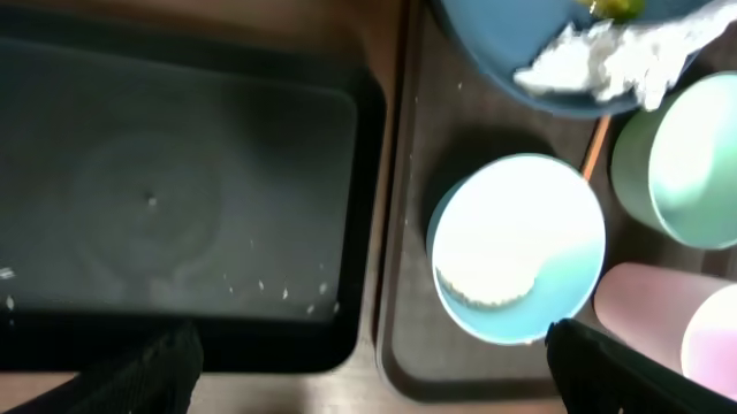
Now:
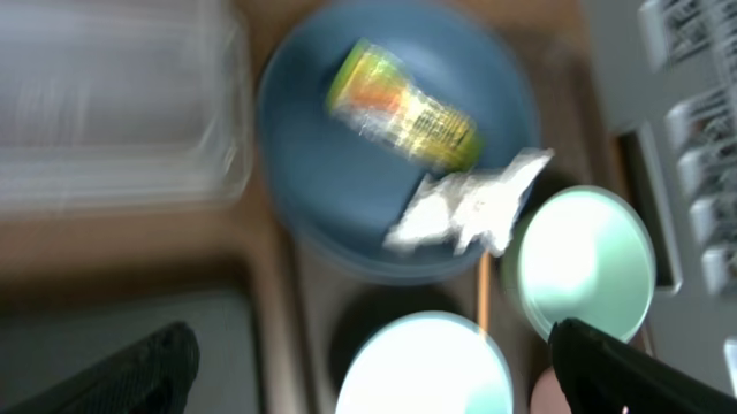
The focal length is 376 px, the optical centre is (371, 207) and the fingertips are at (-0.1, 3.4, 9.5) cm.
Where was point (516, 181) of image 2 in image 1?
[712, 21]
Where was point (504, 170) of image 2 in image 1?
[686, 15]
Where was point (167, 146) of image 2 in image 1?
out of view
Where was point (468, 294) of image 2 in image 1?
[579, 153]
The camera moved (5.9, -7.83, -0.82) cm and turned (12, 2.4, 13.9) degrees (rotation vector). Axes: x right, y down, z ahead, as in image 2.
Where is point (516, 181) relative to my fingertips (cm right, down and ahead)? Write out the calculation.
Same point in image 1: (712, 21)
Lens distortion: small
With the camera's turn undone = (712, 21) rotated by (-12, -2.4, -13.9) degrees = (617, 51)
Shift in y = 51 − 181 = -130 px
Pixels from centre = 51 − 207 = -156 px
Depth = (focal length × move down − pixels from centre × move ahead) / shift = (376 × (-7.83) − (-156) × (-0.82)) / (-130) = (-2944.08 − 127.92) / (-130) = -3072 / (-130) = 23.6 cm
Right of the camera = (x − centre x) × depth / focal length = (516 − 371) × 23.6 / 376 = 9.1 cm
Down from the camera = (y − centre y) × depth / focal length = (181 − 207) × 23.6 / 376 = -1.6 cm
From the fingertips = (right, down, depth) − fingertips = (9.1, -1.6, 23.6) − (-0.1, 3.4, 9.5) = (9.2, -5.0, 14.1) cm
Is that point where the fingertips would close? no
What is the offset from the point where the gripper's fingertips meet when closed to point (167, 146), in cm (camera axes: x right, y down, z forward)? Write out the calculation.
Same point in image 1: out of view, so can't triangulate
Estimated depth ≈ 26.1 cm
Right of the camera ≈ -14.3 cm
Down from the camera ≈ -4.3 cm
From the fingertips = (right, down, depth) − fingertips = (-14.3, -4.3, 26.1) − (-0.1, 3.4, 9.5) = (-14.2, -7.7, 16.6) cm
Is that point where the fingertips would close? no
